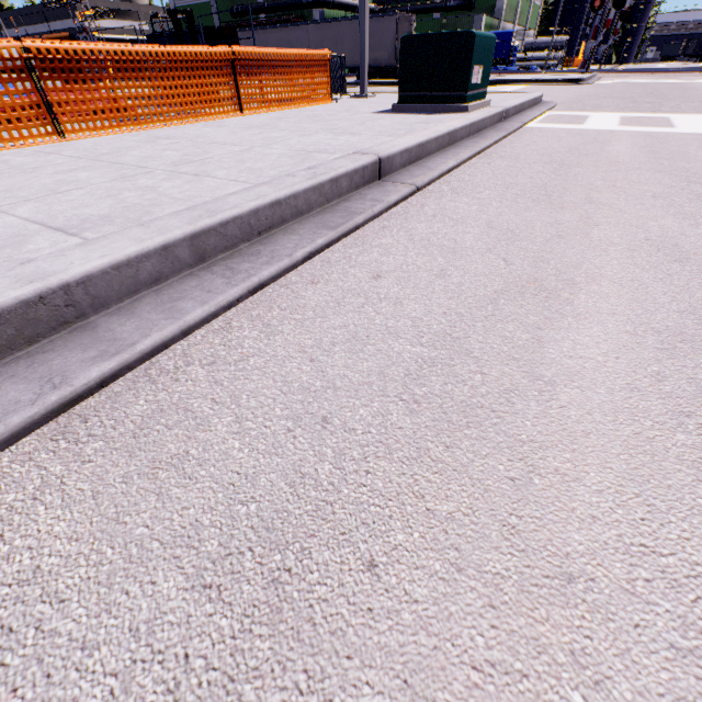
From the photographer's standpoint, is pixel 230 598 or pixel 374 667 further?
pixel 230 598

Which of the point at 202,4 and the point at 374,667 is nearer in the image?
the point at 374,667

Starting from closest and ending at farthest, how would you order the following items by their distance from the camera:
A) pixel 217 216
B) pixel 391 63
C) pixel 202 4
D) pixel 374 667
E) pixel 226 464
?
pixel 374 667, pixel 226 464, pixel 217 216, pixel 391 63, pixel 202 4

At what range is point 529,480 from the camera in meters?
1.00

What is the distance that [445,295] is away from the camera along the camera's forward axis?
5.96ft

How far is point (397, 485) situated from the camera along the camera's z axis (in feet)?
3.28

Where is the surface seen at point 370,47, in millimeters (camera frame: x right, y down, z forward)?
(1362, -21521, 24906)

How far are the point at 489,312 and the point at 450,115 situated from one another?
5.82 m

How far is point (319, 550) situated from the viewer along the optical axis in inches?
34.2

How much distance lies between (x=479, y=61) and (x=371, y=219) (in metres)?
5.73

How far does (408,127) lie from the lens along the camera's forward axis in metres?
4.91

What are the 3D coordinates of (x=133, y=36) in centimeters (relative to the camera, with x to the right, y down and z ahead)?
(-3964, -5722, 6391)

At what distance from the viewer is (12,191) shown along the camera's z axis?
2.68 metres

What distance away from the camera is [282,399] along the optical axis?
4.17 feet

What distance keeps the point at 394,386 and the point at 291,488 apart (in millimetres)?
522

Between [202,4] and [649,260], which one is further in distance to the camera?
[202,4]

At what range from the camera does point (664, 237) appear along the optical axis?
7.66ft

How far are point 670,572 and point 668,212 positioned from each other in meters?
3.01

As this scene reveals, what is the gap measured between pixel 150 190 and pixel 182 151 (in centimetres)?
165

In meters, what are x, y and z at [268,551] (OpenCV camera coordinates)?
(-0.21, 0.50, 0.87)

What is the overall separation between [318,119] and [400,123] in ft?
5.37

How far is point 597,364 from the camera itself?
54.1 inches

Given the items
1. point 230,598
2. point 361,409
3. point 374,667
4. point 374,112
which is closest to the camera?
point 374,667
